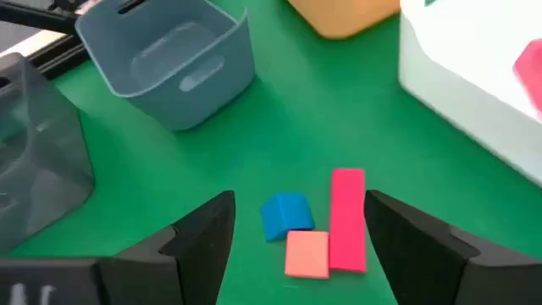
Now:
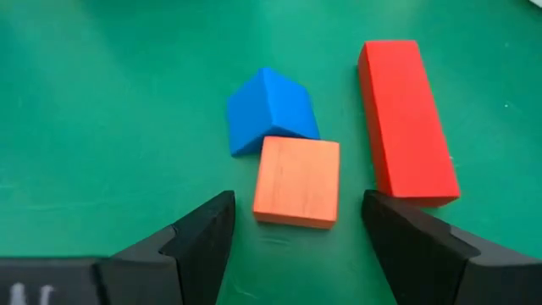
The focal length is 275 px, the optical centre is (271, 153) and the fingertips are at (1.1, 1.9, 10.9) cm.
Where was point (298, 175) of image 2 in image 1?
[306, 252]
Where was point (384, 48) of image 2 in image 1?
[343, 173]
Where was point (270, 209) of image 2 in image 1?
[292, 272]
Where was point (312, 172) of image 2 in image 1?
[313, 250]
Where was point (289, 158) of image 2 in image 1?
[302, 242]
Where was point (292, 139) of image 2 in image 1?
[303, 231]
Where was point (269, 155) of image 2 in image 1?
[291, 240]
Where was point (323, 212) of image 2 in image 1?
[320, 271]
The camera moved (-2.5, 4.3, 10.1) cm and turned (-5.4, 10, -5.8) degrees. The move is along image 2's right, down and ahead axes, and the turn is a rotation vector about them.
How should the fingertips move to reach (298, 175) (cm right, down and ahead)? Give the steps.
Match in image 1: (306, 252)
Lens distortion: small
With the camera's turn undone = (306, 252) rotated by (5.4, -10, 5.8) degrees = (249, 224)
Parallax in x = 249 − 298 = -49 px
Pixels from centre = 249 − 271 = -22 px
Depth = (focal length × move right − pixels from centre × move ahead) / parallax = (275 × (-2.5) − (-22) × 10.1) / (-49) = (-687.5 − (-222.2)) / (-49) = -465.3 / (-49) = 9.5 cm
Right of the camera = (x − centre x) × depth / focal length = (298 − 271) × 9.5 / 275 = 0.9 cm
Down from the camera = (y − centre y) × depth / focal length = (175 − 153) × 9.5 / 275 = 0.8 cm
Offset = (right, down, depth) − fingertips = (0.9, 0.8, 9.5) − (1.1, 1.9, 10.9) = (-0.2, -1.1, -1.4) cm
Between the fingers? maybe
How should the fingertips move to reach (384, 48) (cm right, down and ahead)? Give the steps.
Match in image 1: (343, 173)
Lens distortion: small
With the camera's turn undone = (343, 173) rotated by (5.4, -10, 5.8) degrees = (292, 151)
Parallax in y = 151 − 48 = 103 px
Pixels from centre = 151 − 153 = -2 px
Depth = (focal length × move down − pixels from centre × move ahead) / parallax = (275 × 4.3 − (-2) × 10.1) / 103 = (1182.5 − (-20.2)) / 103 = 1202.7 / 103 = 11.7 cm
Right of the camera = (x − centre x) × depth / focal length = (384 − 271) × 11.7 / 275 = 4.8 cm
Down from the camera = (y − centre y) × depth / focal length = (48 − 153) × 11.7 / 275 = -4.5 cm
Offset = (right, down, depth) − fingertips = (4.8, -4.5, 11.7) − (1.1, 1.9, 10.9) = (3.7, -6.4, 0.8) cm
Between the fingers? no
